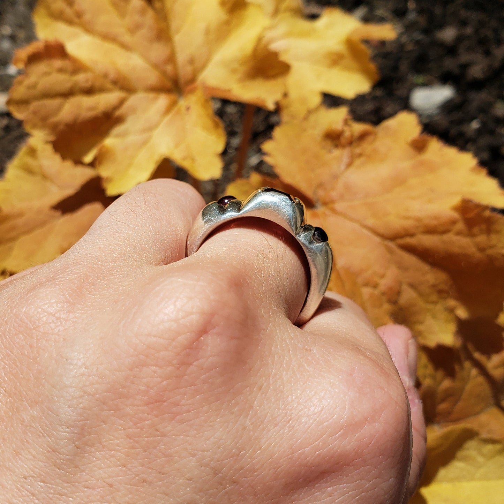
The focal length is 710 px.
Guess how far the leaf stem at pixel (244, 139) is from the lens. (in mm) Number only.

188

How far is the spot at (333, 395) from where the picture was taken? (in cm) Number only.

11.0

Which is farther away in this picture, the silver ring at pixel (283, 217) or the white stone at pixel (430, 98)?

white stone

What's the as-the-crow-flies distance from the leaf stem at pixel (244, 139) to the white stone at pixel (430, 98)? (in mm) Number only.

83

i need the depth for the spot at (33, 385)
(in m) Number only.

0.109

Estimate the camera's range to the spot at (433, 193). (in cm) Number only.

16.1

